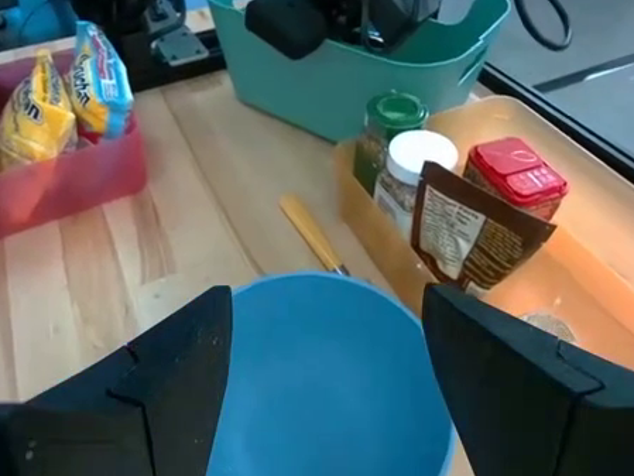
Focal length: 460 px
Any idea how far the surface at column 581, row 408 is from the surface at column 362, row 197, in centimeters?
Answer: 29.3
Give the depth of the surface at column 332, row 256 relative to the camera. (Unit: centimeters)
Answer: 38.2
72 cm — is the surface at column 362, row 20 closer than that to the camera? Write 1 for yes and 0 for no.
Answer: 1
